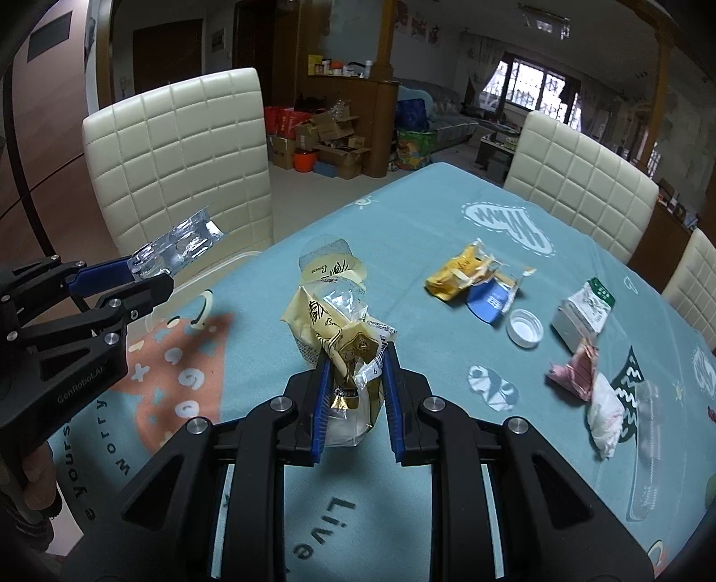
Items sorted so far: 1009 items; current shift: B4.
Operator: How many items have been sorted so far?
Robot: So far, 1009 items have been sorted.
Operator: Point [262, 157] — depth, in inches? Answer in a sentence.
Robot: From the viewpoint of this photo, point [262, 157] is 21.8 in away.
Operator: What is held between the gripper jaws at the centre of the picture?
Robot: It is a crumpled, pale yellow and gold wrapper.
Operator: Tell me the distance between the camera and the wrapper near [339, 313]. Measure in inches. Answer in a sentence.
Robot: The wrapper near [339, 313] lies at roughly 4.5 in from the camera.
Operator: Could you check if point [360, 277] is closer to the camera than 3 in? Reply YES or NO.
Robot: NO
Operator: Does point [563, 310] lie farther from the camera than the tablecloth near [402, 223]? Reply YES or NO.
Robot: NO
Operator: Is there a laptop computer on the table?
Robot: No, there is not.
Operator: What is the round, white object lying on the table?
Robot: A plastic bottle cap or lid.
